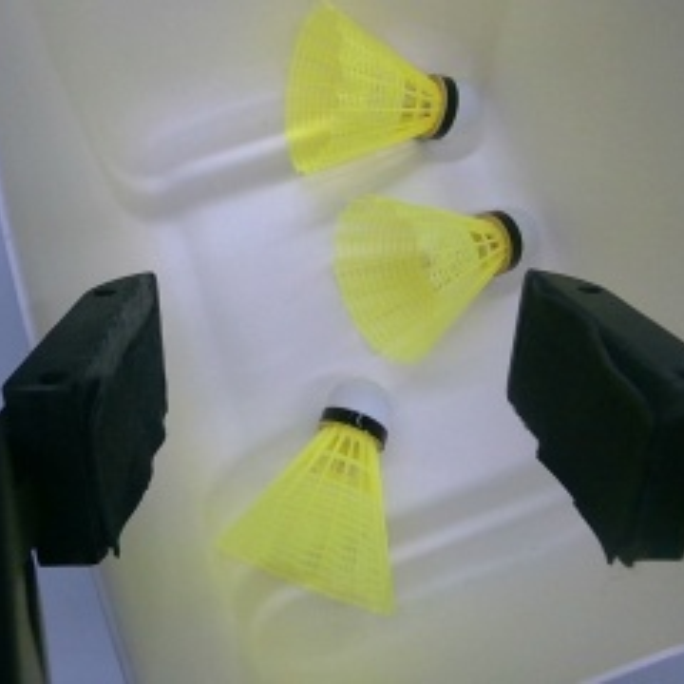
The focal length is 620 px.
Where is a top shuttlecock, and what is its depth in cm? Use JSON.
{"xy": [363, 89], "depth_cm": 23.3}
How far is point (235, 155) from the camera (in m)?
0.28
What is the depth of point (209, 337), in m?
0.26
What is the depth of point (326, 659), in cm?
23.8
